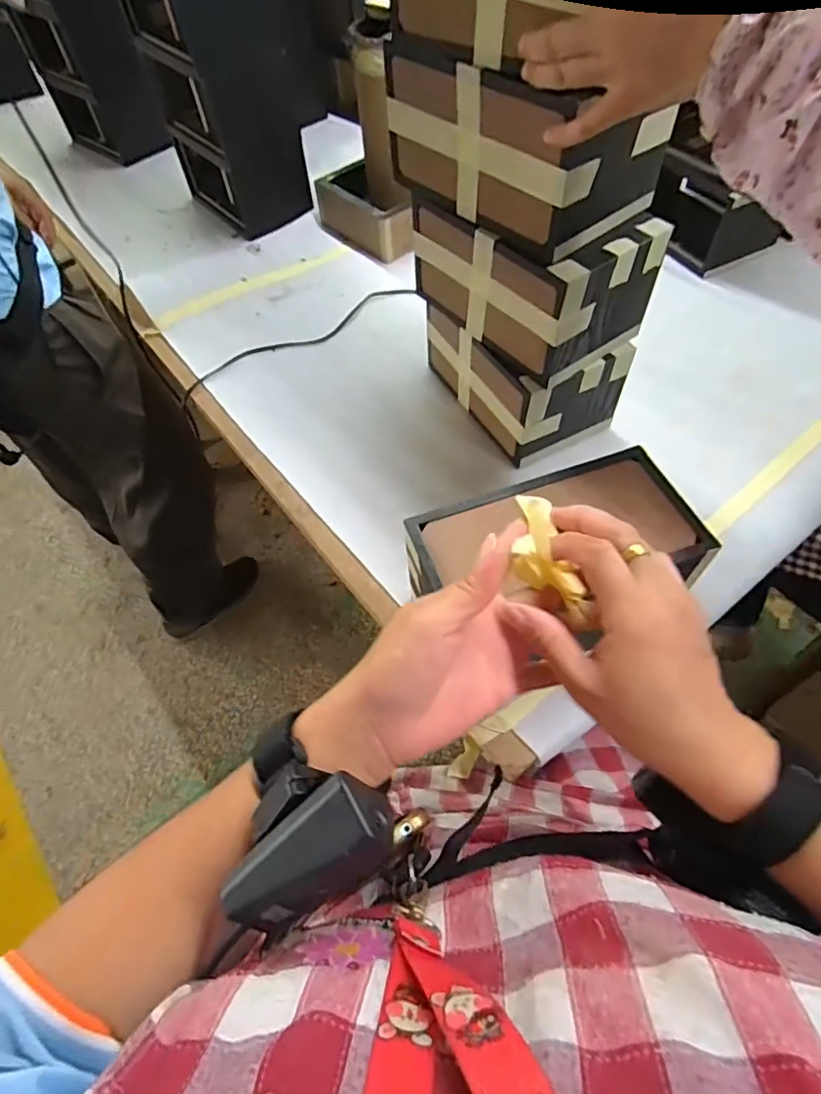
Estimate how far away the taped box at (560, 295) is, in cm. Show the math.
Edge pixels: (414, 251), (666, 251)
Physical size: about 25.4 cm
Size in pixels = 666 - 414 = 252 px
Focal length: about 550 px
Depth = focal length * physical size / size in pixels = 550 * 25.4 / 252 = 55.4 cm
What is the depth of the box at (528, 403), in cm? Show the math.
Edge pixels: (427, 353), (636, 353)
Physical size: about 24.4 cm
Size in pixels = 636 - 427 = 209 px
Depth = focal length * physical size / size in pixels = 550 * 24.4 / 209 = 64.2 cm
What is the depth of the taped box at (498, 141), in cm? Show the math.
Edge pixels: (387, 113), (656, 187)
Physical size: about 24.3 cm
Size in pixels = sqrt((656 - 387)^2 + (187 - 113)^2) = 279 px
Depth = focal length * physical size / size in pixels = 550 * 24.3 / 279 = 47.9 cm
